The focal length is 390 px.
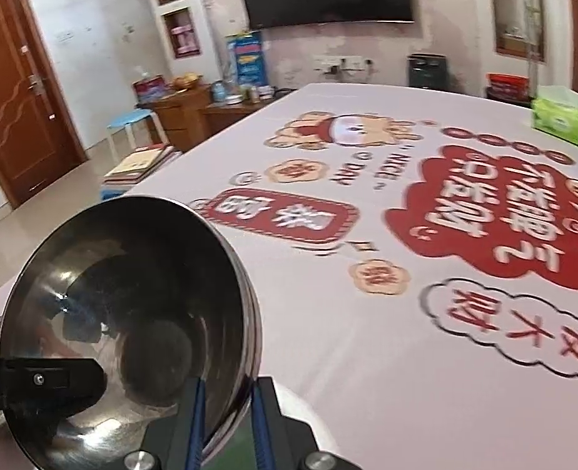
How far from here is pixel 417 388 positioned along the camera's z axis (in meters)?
0.263

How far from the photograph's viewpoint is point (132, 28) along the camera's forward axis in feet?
11.145

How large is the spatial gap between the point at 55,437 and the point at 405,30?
7.652 feet

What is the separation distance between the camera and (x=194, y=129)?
2.541m

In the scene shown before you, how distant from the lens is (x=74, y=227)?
0.166 m

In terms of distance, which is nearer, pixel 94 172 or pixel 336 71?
pixel 336 71

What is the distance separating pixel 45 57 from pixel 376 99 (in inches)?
129.81

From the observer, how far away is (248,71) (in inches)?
98.13

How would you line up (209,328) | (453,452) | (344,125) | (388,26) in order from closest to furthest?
1. (209,328)
2. (453,452)
3. (344,125)
4. (388,26)

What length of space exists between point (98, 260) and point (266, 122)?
2.256ft

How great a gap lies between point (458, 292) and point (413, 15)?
2012 mm

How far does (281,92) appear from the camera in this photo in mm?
2487

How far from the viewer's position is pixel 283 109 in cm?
87.9

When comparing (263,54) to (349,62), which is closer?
(349,62)

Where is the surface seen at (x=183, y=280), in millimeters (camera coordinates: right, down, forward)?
(-49, 21, 171)

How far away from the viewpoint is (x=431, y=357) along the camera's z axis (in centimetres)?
28.4

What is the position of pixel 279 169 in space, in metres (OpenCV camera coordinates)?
(-0.013, -0.102, 0.599)

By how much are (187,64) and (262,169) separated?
250.7 cm

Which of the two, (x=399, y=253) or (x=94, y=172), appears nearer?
(x=399, y=253)

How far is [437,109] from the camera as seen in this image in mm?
779

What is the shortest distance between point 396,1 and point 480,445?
218.9 cm

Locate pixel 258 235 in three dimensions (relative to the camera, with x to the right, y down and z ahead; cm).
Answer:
(-3.7, 0.0, 45.5)

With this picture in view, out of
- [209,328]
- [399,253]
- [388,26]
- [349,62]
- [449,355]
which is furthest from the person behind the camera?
[349,62]
